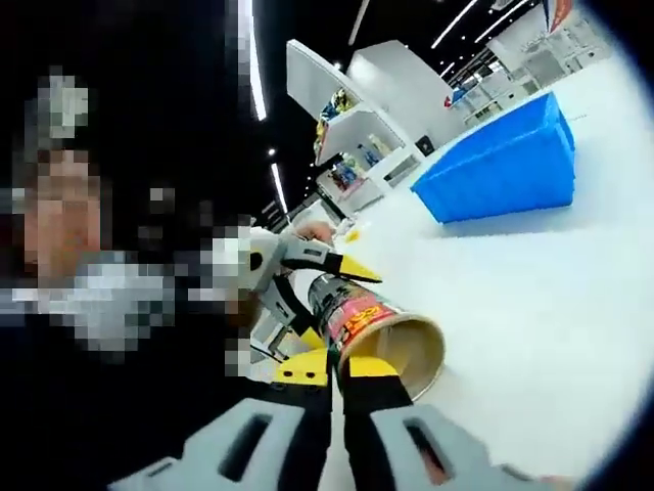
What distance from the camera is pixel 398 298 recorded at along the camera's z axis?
23.8 cm

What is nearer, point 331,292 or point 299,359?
point 299,359

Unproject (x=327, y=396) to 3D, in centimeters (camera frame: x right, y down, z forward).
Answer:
(-0.4, 5.2, 6.2)

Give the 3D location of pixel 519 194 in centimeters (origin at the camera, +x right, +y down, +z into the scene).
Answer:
(17.6, -5.0, 15.1)

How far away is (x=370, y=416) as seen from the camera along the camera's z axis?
51 millimetres

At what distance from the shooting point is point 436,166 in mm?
306

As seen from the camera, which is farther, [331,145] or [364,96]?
[331,145]

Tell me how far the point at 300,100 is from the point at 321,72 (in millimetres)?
604

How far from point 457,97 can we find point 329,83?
5.843 feet

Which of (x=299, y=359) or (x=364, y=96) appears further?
(x=364, y=96)

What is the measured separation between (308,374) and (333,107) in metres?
1.42

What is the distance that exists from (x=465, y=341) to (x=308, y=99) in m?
2.01

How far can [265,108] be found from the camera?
7.672 ft

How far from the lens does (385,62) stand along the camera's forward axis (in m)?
2.16

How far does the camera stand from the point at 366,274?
0.23 meters

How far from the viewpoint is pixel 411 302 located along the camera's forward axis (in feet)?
0.69

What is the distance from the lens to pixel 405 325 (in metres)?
0.13

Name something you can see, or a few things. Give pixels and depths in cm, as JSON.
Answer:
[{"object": "blue box", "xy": [502, 164], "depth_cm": 14.5}]
